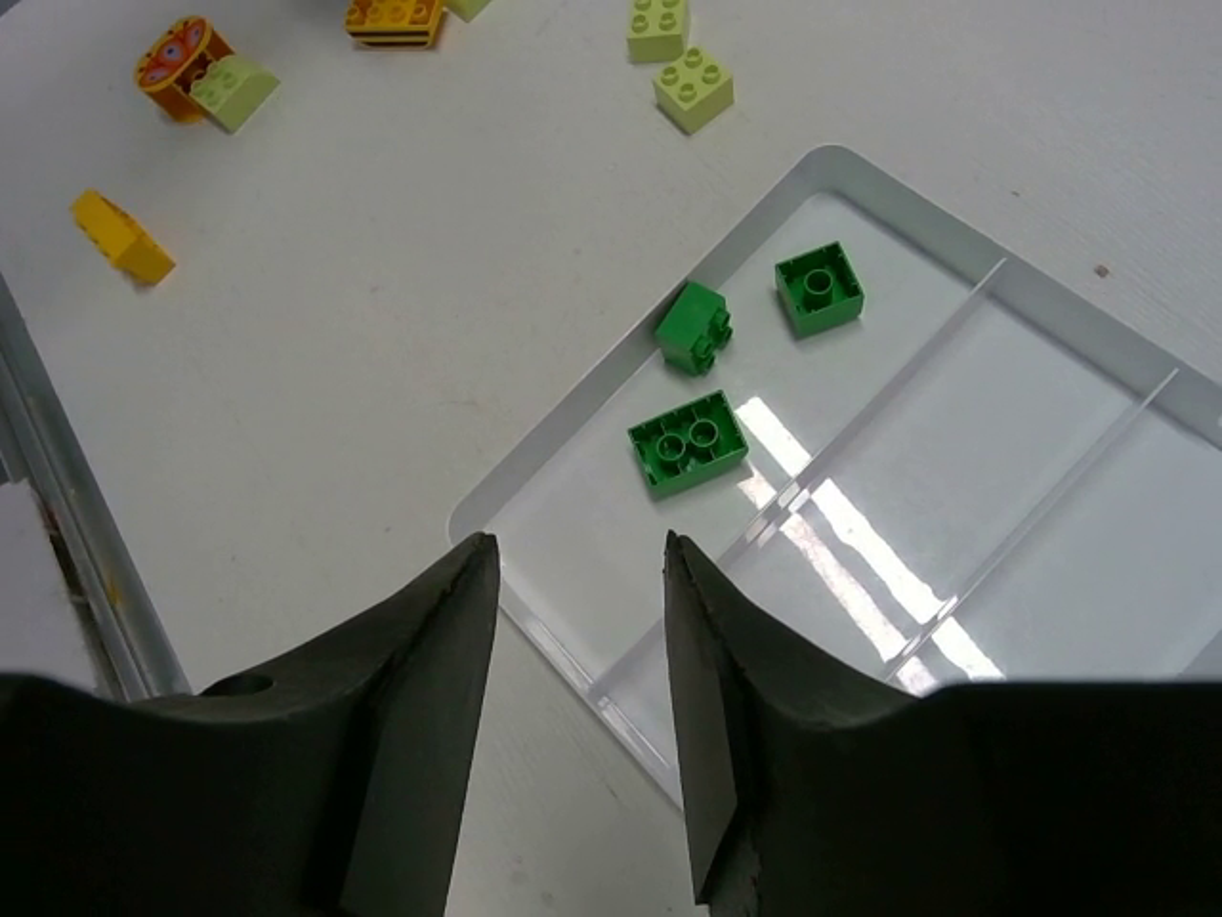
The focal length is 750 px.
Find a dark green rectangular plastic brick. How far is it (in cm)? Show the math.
Pixel: (690, 444)
Edge pixels: (641, 465), (738, 425)
Size in pixels = √((738 - 641)² + (465 - 425)²) = 105 px
Actual size ≈ 4.8 cm
Distance from the camera = focal length · actual size / size in pixels = 750 · 4.8 / 105 = 34.3 cm
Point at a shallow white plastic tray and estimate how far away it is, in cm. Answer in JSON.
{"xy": [974, 491], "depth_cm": 32.8}
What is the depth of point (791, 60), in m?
0.414
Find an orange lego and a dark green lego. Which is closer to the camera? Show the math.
Orange lego: at (176, 62), depth ≈ 48.4 cm
Dark green lego: at (816, 281), depth ≈ 35.5 cm
Depths: 35.5 < 48.4
Answer: dark green lego
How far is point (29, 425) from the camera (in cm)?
48.1
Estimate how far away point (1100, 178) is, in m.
0.356
